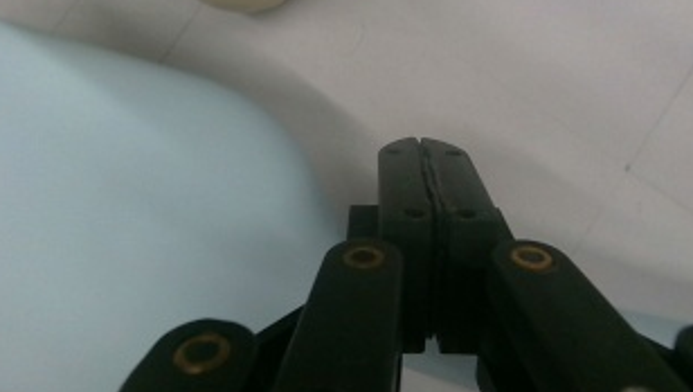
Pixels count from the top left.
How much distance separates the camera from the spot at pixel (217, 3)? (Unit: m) It's about 0.117 m away.
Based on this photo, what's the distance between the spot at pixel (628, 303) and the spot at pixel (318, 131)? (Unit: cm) My estimate is 9.1 cm.
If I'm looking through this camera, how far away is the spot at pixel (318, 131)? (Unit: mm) It's 129 mm away.
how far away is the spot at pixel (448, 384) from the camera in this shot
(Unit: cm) 12.6 cm.
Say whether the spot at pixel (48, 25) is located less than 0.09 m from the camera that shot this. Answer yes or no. no
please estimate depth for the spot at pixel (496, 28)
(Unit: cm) Roughly 12.6 cm.
